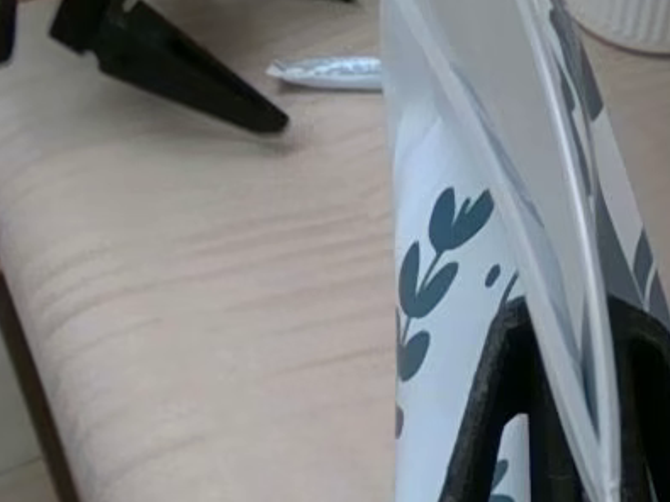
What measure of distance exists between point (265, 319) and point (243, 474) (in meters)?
0.062

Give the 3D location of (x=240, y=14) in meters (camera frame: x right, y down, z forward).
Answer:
(-0.039, -0.104, 0.513)

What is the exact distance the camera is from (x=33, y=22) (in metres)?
0.518

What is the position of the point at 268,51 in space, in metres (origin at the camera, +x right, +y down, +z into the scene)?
(-0.025, -0.085, 0.495)

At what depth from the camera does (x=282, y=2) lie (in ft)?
1.698

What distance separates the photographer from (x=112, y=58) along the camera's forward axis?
0.433 m

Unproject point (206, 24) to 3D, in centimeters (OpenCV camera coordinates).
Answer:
(-5.3, -9.9, 51.0)

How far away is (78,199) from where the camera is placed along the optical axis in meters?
0.447

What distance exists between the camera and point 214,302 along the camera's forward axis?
0.404 m

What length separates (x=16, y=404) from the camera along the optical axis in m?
1.355

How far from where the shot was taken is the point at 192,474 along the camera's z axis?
36.0 centimetres

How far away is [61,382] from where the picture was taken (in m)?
0.405

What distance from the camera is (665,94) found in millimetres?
469
